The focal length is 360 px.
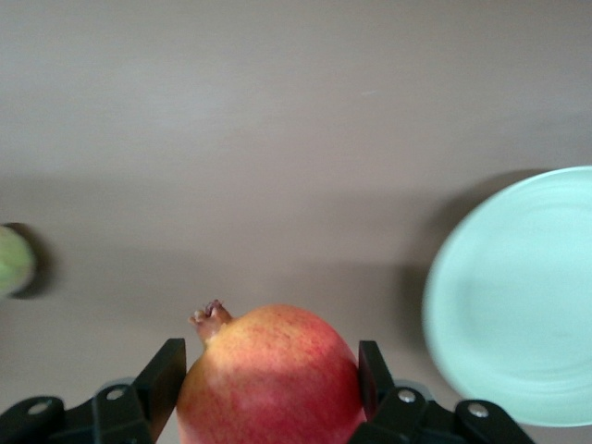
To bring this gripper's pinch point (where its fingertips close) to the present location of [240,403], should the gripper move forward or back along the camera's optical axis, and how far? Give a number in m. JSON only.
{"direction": "back", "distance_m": 0.047}

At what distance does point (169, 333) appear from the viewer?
0.36 meters

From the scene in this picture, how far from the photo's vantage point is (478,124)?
0.961ft

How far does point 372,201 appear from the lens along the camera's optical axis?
12.36 inches

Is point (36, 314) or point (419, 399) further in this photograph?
point (36, 314)

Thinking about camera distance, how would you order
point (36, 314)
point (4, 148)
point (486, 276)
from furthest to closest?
point (36, 314) → point (4, 148) → point (486, 276)

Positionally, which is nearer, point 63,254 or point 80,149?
point 80,149

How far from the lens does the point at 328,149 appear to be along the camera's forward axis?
1.013 feet

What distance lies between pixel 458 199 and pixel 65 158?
0.36m

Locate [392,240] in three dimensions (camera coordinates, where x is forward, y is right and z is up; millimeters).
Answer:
(319, 84, -15)

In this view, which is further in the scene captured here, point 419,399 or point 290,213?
point 290,213

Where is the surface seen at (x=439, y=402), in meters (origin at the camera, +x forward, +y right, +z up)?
(0.346, 0.138, -0.175)

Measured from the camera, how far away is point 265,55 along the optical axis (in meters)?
0.30

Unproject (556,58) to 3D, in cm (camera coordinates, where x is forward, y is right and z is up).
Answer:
(27.8, 20.2, 12.9)

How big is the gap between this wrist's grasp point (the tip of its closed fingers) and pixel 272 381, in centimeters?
4.4

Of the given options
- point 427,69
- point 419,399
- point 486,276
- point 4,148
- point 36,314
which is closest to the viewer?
point 419,399

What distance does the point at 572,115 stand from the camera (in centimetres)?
28.5

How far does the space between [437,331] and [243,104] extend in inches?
10.22

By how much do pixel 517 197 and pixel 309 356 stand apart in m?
0.25

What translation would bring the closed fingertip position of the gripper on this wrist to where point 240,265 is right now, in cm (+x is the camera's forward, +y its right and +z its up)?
(17.4, -4.3, 2.1)

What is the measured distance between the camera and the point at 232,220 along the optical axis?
330 mm

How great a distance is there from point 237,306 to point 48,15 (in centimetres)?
30.7

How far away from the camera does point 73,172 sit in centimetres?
33.4

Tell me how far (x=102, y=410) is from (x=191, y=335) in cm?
26.5

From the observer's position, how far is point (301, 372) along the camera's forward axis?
0.12m

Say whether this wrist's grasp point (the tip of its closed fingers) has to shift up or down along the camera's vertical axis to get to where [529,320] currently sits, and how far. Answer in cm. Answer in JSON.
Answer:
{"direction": "down", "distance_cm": 2.7}

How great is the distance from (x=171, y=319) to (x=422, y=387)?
25.4 cm
